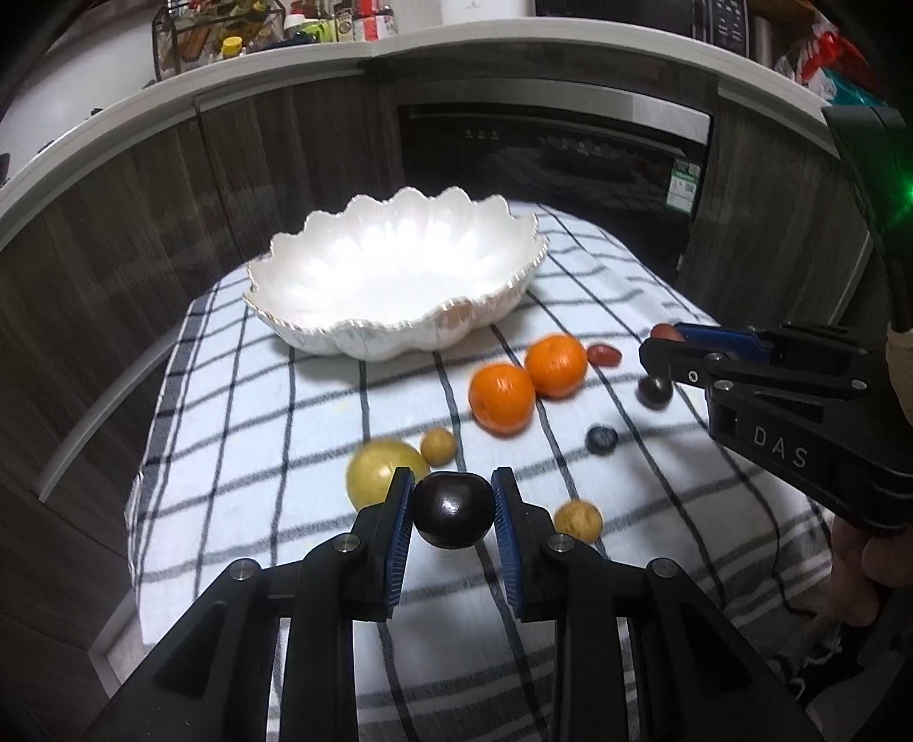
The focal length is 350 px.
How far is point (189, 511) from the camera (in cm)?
18.9
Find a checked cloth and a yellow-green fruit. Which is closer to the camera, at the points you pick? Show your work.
Checked cloth: pixel (258, 426), depth ≈ 24.3 cm
Yellow-green fruit: pixel (372, 467), depth ≈ 17.1 cm
Comparison: 17.1 < 24.3
Answer: yellow-green fruit
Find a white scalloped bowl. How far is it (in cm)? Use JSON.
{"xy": [378, 279], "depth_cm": 36.6}
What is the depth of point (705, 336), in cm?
13.9
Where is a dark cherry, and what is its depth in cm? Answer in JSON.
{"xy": [451, 505], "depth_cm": 10.7}
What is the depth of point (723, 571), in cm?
14.4
